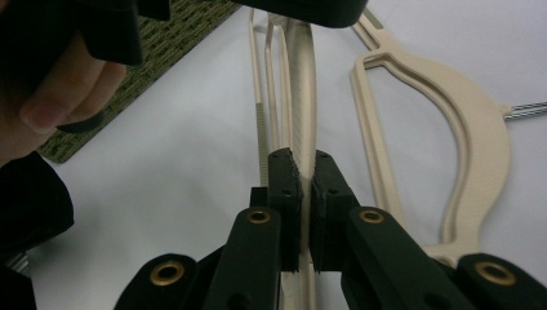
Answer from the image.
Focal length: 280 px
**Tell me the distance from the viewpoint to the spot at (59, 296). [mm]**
207 millimeters.

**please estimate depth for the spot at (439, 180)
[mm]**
158 millimeters.

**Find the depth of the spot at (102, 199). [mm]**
248 millimeters.

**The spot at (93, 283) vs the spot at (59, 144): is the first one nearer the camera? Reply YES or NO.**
YES.

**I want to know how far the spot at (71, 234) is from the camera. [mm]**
238 millimeters.

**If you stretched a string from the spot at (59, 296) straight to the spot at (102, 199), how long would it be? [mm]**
77 millimeters.

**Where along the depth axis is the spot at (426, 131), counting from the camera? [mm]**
176 millimeters.

